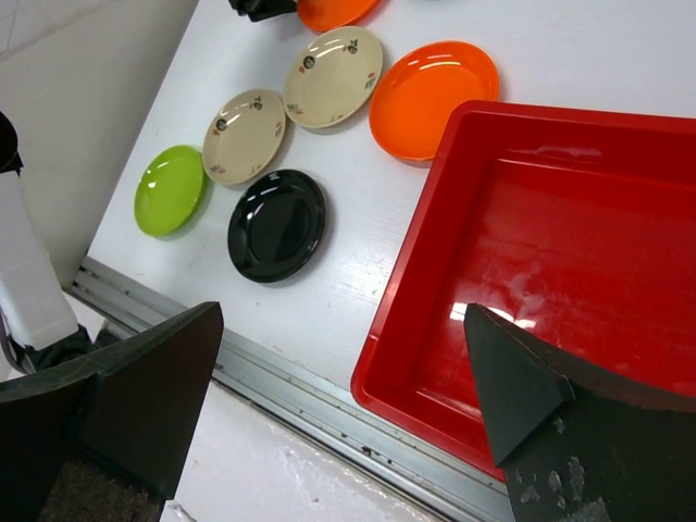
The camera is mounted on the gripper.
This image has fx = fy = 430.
> In this picture, how far from the camera is the empty red bin at <567, 219>?
Its depth is about 39.4cm.
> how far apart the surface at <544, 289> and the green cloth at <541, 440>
I'd need a view that shows the green cloth, and this one doesn't.
> In the actual world, the surface at <271, 336> is how far from the metal rail at <283, 397>?
It comes to 7.2cm.
